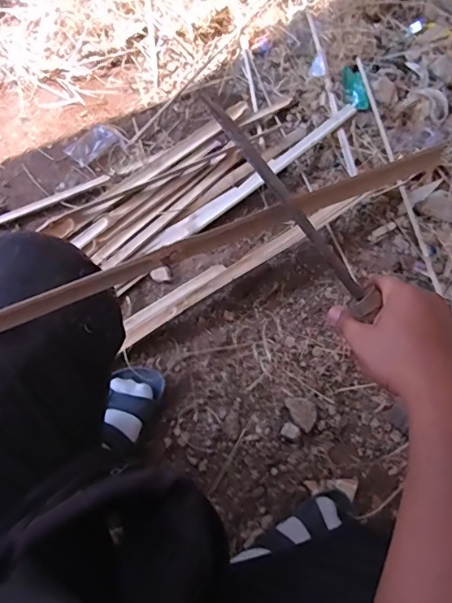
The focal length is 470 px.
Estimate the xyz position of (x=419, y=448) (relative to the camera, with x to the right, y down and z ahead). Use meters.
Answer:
(0.136, 0.103, 0.328)

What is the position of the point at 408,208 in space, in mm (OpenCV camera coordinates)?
(380, -193, 948)

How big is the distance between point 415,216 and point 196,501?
0.80 metres

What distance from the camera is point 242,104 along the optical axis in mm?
1035

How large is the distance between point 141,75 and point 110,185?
0.34 meters

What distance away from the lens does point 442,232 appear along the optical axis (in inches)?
36.18

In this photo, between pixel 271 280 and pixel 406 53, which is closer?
pixel 271 280

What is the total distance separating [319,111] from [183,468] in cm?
80.0

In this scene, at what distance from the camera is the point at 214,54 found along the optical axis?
111.6cm

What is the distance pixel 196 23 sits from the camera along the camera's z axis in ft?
3.68

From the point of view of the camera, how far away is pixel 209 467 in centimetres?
77.3

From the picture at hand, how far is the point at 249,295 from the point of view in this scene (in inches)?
35.06

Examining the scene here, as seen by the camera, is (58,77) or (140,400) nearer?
(140,400)

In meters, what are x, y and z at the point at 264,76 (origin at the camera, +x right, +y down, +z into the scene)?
(0.092, -0.536, 1.088)

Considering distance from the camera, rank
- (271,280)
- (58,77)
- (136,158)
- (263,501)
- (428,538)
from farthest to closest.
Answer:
(58,77)
(136,158)
(271,280)
(263,501)
(428,538)

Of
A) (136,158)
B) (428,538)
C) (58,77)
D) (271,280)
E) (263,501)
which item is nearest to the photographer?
(428,538)

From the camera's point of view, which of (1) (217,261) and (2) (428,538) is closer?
(2) (428,538)

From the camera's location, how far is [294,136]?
40.53 inches

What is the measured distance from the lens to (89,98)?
1.08 m

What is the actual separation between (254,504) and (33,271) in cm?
51.7

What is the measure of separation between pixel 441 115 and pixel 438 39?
0.933 ft

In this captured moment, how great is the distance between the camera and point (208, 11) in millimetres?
1124

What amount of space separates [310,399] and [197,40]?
2.941 ft
